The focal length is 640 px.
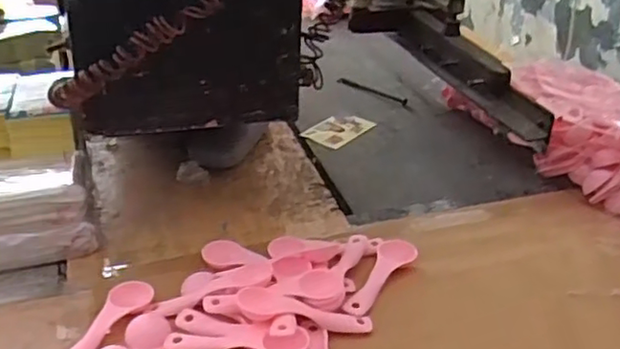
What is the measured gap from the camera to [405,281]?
1.864 ft

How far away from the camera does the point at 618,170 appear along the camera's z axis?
2.268 ft

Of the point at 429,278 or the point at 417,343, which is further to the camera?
the point at 429,278

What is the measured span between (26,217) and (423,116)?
536 mm

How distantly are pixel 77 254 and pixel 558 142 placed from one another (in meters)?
0.516

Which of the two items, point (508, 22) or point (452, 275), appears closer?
point (452, 275)

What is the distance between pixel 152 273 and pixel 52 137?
17.8 cm

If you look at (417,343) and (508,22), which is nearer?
(417,343)

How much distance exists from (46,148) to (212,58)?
0.651 ft

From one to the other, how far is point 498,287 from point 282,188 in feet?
0.878

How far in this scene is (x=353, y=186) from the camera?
733 millimetres

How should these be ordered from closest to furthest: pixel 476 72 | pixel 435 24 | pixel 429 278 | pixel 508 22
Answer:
pixel 429 278 < pixel 476 72 < pixel 435 24 < pixel 508 22

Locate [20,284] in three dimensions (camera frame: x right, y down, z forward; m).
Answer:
(-0.259, 0.099, 0.573)

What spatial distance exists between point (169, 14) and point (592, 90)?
20.02 inches

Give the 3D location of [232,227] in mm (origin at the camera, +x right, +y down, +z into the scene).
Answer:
(-80, 54, 655)

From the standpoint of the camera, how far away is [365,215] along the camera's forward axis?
0.681 m

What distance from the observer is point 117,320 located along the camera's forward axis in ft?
1.709

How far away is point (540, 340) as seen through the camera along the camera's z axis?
1.650 feet

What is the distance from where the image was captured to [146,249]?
61.4 centimetres

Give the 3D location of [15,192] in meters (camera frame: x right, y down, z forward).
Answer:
(-0.261, 0.016, 0.570)

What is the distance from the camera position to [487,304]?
1.780 feet

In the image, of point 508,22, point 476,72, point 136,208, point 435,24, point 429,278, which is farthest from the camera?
point 508,22

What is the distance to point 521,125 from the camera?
710mm
